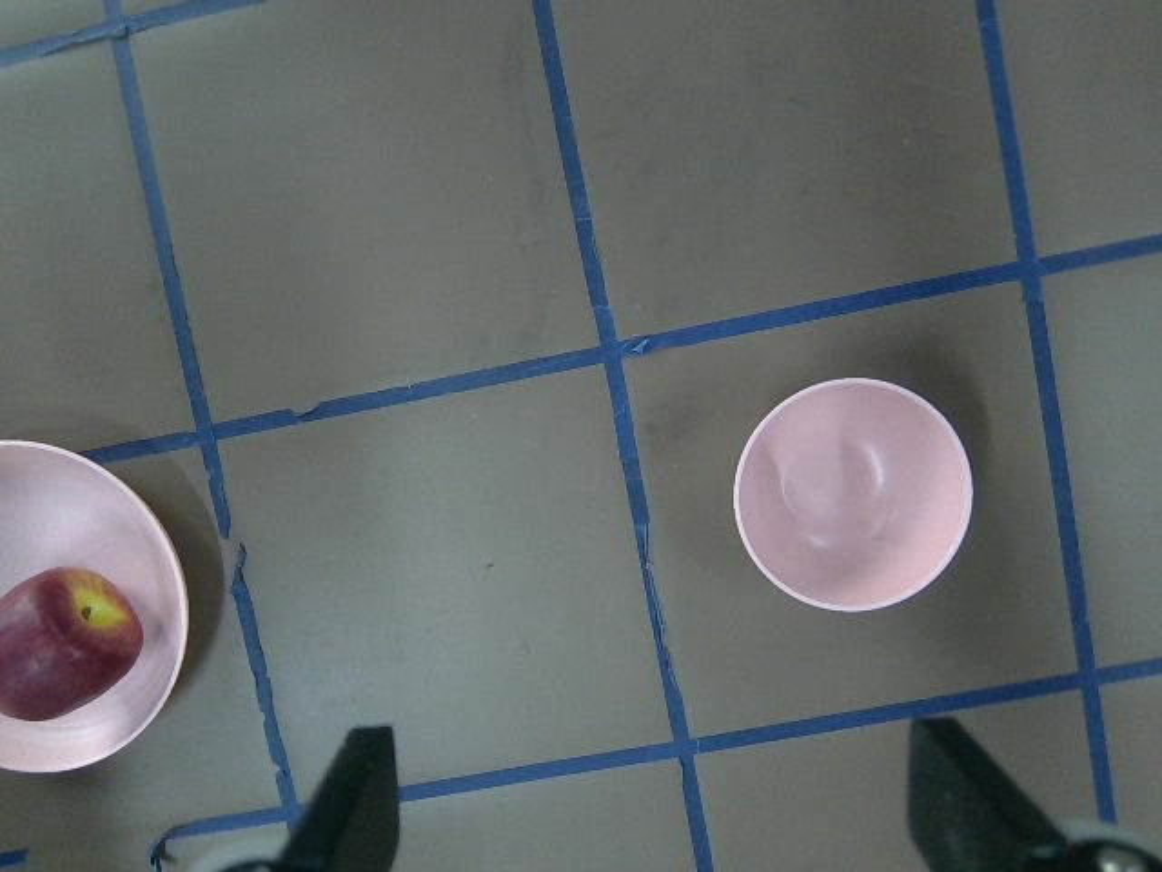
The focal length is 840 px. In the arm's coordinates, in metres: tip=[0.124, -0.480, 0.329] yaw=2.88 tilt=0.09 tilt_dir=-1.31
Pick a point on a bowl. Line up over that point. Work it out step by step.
Bowl: pixel (854, 480)
Spot straight below the gripper: (637, 526)
Error right in the picture ≈ 0.119 m
Error up in the picture ≈ 0.026 m
Picture right, in the arm's axes = (cos(yaw), sin(yaw)) = (cos(2.88), sin(2.88)) = (-0.966, 0.259)
Picture up, in the arm's axes = (-sin(yaw), cos(yaw)) = (-0.259, -0.966)
Move = error right × picture right + error up × picture up = 0.119 × (-0.966, 0.259) + 0.026 × (-0.259, -0.966) = (-0.122, 0.006) m
Goal = tip + move = (0.124, -0.480) + (-0.122, 0.006) = (0.002, -0.474) m
Length of the move = √((-0.122)² + 0.006²) = 0.122 m
Already lined up (within 0.02 m)? 0.122 ≥ 0.02, so no
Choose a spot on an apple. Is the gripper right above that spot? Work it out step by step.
Apple: pixel (69, 627)
Spot straight below the gripper: (637, 526)
Error right in the picture ≈ -0.292 m
Error up in the picture ≈ -0.040 m
Picture right, in the arm's axes = (cos(yaw), sin(yaw)) = (cos(2.88), sin(2.88)) = (-0.966, 0.259)
Picture up, in the arm's axes = (-sin(yaw), cos(yaw)) = (-0.259, -0.966)
Move = error right × picture right + error up × picture up = -0.292 × (-0.966, 0.259) + (-0.040) × (-0.259, -0.966) = (0.292, -0.037) m
Goal = tip + move = (0.124, -0.480) + (0.292, -0.037) = (0.416, -0.517) m
Length of the move = √(0.292² + (-0.037)²) = 0.294 m
Lined up (within 0.02 m)? 0.294 ≥ 0.02, so no
